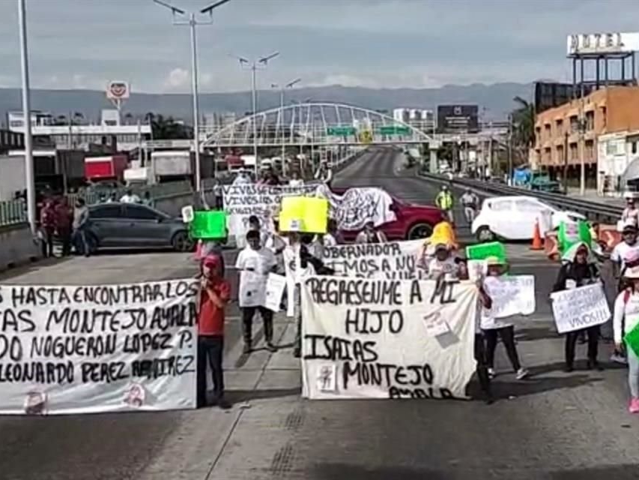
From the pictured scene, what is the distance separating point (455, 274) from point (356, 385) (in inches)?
85.7

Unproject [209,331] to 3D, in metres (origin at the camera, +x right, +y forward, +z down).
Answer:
(-1.07, 12.38, 0.89)

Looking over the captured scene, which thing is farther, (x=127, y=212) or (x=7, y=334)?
(x=127, y=212)

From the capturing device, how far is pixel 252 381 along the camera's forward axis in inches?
547

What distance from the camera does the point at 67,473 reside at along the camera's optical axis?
9705 millimetres

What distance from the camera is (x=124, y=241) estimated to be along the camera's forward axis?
36.4 metres

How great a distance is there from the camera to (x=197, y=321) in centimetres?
1241

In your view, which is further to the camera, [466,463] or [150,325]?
[150,325]

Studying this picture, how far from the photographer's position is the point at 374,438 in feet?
35.4

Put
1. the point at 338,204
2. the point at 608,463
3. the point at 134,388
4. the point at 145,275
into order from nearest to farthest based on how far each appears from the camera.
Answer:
the point at 608,463
the point at 134,388
the point at 145,275
the point at 338,204

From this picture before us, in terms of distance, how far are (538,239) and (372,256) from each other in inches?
742

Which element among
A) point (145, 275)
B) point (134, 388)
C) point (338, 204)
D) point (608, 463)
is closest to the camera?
point (608, 463)

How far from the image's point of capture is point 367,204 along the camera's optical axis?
3397cm

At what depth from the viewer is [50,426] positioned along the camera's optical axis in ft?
38.5

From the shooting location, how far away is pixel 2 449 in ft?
35.1

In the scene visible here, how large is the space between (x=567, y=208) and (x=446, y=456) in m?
40.1

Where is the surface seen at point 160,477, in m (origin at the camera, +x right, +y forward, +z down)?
(-1.19, 9.54, 1.77)

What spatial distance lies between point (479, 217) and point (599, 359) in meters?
23.8

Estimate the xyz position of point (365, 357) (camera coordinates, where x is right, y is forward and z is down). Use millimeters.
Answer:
(459, 12593, 1159)

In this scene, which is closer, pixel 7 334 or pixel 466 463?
pixel 466 463

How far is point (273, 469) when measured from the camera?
9.73m

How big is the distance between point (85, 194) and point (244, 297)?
3230 centimetres

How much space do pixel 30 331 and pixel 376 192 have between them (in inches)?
877
